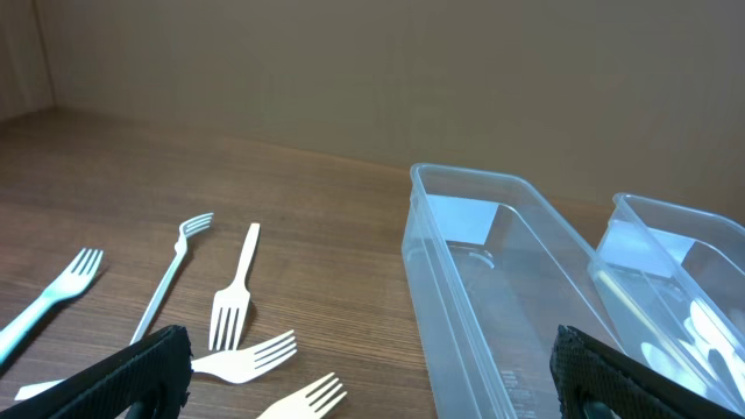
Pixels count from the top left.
(1) If every pixel's x is replaced by the image width minus x, which side of the pale utensil at pixel 231,297 does the long fork at pixel 76,277 land on, right or left?
Solution: right
(2) If you swept your gaze across the photo from one side edge to the other, which edge, left or right, should you start from to reach the long fork at pixel 76,277 as late as possible?
Solution: right
(3) Which direction of camera yaw, left or right, would bring the pale utensil at pixel 231,297 closer to the middle of the image?
Solution: left
